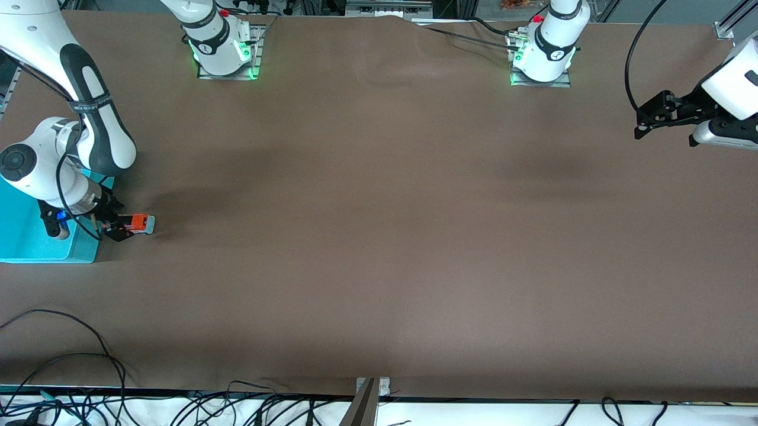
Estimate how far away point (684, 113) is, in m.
0.573
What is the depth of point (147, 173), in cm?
114.5
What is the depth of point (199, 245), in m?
1.077
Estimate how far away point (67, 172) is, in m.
0.785
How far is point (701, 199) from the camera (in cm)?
112.4
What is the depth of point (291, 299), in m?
1.029
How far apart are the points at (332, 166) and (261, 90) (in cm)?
35.3
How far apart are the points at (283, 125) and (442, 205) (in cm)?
54.4
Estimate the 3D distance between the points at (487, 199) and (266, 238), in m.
0.641
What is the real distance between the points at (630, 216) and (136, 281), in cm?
138.7
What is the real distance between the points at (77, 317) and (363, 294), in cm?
75.5
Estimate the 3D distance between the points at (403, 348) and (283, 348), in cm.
30.7
